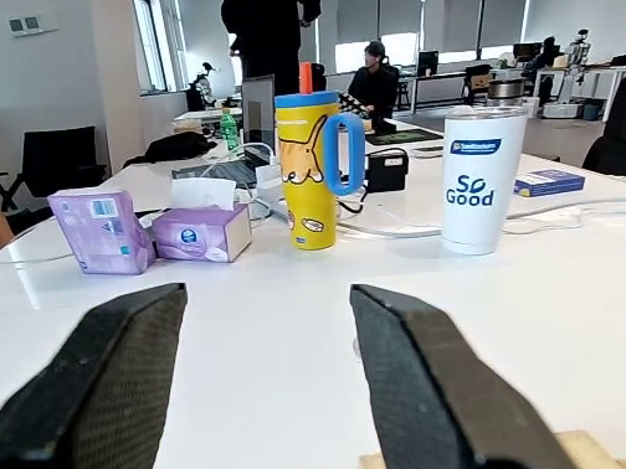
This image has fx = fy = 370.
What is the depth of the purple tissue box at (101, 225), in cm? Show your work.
Real span ≈ 12.2 cm
Opposite edges: (85, 189), (122, 273)
Span in pixels = √((122 − 85)² + (273 − 189)²) = 92 px
Depth = focal length × real span / span in pixels = 370 × 12.2 / 92 = 49.1 cm
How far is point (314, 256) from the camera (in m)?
0.534
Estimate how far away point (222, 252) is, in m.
0.531
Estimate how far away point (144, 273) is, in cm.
53.8
